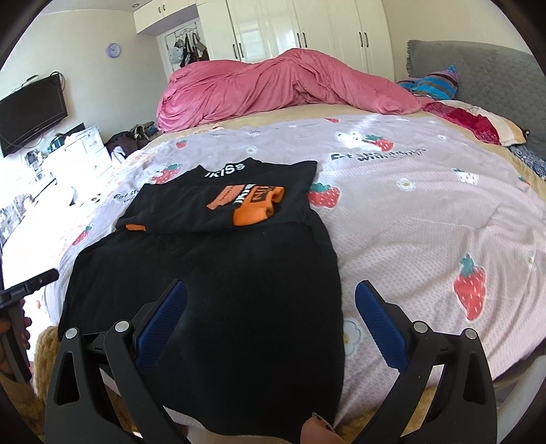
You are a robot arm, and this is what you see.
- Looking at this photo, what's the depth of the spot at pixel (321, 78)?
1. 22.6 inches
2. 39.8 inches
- 2
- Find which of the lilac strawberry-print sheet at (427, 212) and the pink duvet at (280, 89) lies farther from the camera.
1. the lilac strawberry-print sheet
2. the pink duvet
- 2
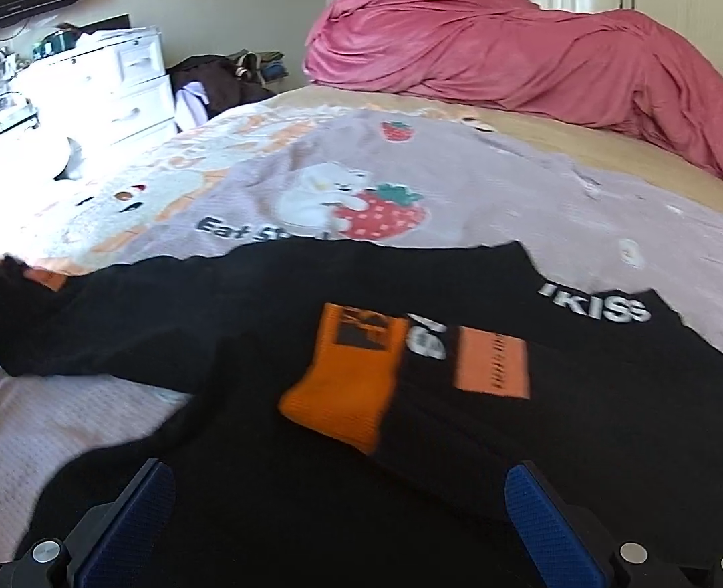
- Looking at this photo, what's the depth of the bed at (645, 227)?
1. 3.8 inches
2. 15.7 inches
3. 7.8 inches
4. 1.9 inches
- 2
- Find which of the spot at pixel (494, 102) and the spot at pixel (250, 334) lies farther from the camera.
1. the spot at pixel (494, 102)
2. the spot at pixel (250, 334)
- 1
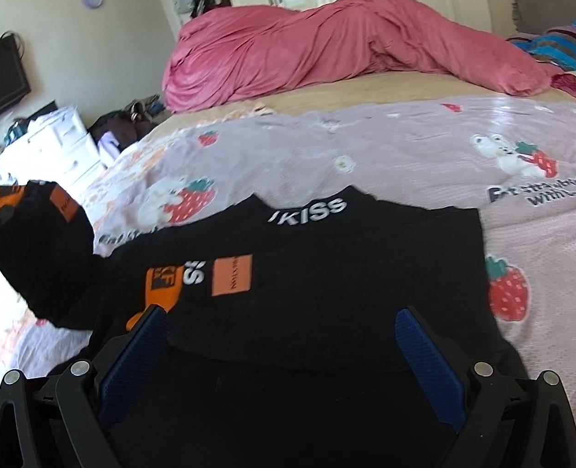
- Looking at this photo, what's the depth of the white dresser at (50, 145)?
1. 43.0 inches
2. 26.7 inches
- 1
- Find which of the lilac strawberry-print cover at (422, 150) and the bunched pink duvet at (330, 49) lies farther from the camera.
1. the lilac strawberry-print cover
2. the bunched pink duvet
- 2
